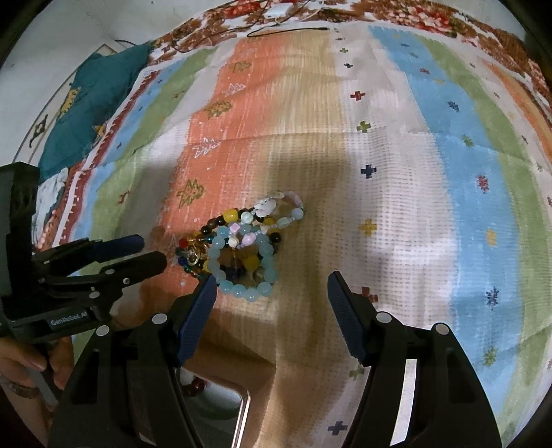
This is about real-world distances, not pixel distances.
Measured point to point, the point at [165, 118] and the point at [420, 72] are 0.45 m apart.
Between the point at [165, 118] and the point at [363, 142], the more distant from the lens is the point at [165, 118].
When the point at [131, 330] and the point at [420, 72] are compared by camera distance, the farther is the point at [420, 72].
